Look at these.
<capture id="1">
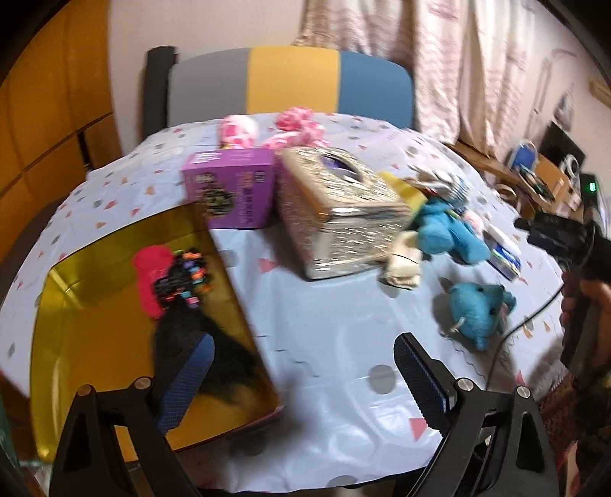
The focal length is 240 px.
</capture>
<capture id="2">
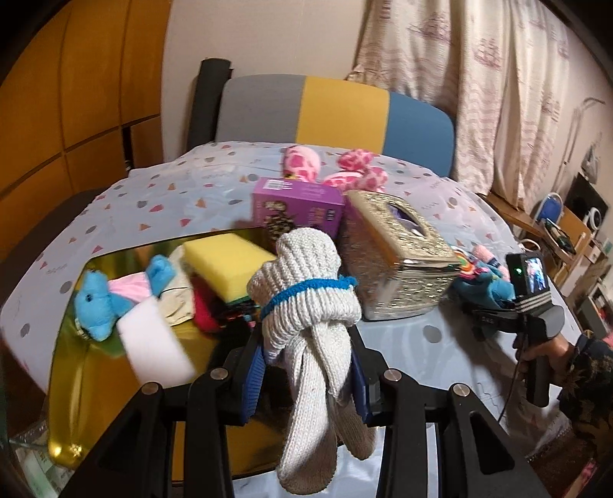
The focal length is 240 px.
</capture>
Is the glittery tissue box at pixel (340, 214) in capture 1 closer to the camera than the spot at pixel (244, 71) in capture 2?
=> Yes
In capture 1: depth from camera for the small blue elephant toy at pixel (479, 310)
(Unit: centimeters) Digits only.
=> 20.9
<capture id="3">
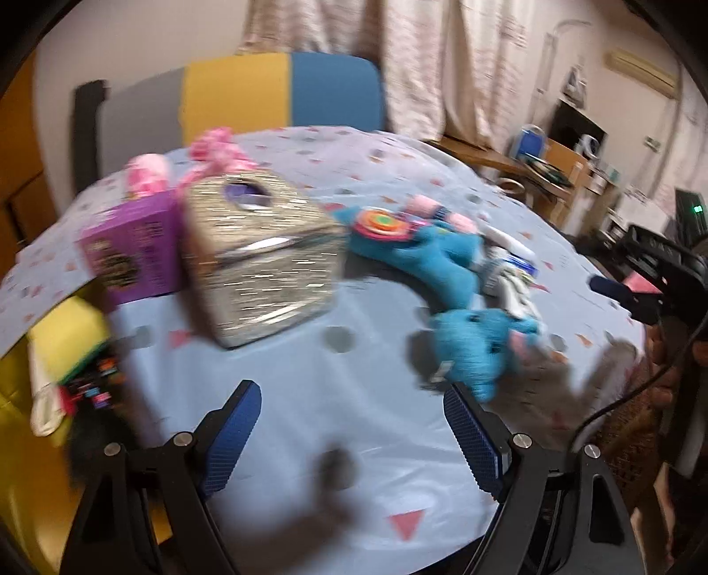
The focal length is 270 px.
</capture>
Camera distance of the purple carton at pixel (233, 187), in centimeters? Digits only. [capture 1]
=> 27.8
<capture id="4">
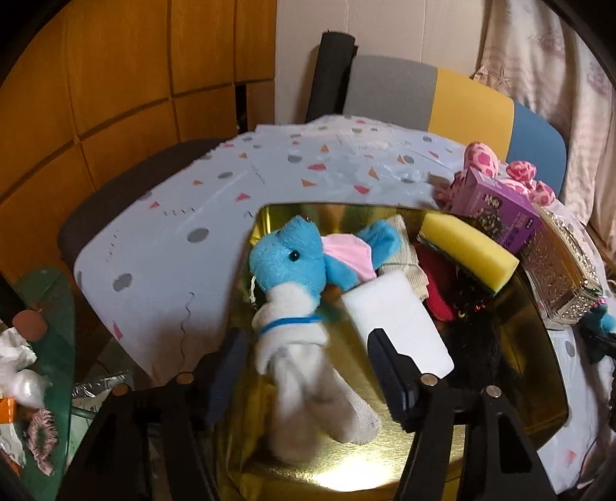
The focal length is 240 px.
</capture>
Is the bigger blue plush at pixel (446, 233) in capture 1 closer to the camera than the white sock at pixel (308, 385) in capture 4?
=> No
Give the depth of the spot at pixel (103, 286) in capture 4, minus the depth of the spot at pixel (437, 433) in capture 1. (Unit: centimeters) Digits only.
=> 6.4
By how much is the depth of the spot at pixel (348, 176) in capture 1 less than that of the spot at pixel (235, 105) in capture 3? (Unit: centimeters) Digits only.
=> 40.7
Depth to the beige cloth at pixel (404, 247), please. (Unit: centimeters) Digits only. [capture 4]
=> 23.2
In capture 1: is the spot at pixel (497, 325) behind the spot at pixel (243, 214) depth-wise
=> No
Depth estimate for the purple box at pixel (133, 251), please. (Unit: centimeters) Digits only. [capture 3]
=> 20.8
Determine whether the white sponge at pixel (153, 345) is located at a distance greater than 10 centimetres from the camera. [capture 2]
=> Yes
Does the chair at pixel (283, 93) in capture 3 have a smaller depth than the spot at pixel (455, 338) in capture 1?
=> No
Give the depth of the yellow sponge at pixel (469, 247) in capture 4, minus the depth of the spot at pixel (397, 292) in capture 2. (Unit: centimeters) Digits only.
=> -7.1
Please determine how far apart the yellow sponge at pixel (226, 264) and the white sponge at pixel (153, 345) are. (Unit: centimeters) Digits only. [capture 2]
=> 10.7
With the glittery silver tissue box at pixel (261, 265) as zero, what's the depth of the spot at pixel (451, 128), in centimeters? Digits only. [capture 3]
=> 84.0
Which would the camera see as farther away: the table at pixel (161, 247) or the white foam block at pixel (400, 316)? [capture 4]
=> table
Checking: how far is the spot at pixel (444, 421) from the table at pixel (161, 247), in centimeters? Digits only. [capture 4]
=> 32.9
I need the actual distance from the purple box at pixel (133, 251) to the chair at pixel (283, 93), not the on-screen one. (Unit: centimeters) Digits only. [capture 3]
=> 84.9
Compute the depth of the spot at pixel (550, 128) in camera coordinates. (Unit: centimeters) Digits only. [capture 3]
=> 137.7
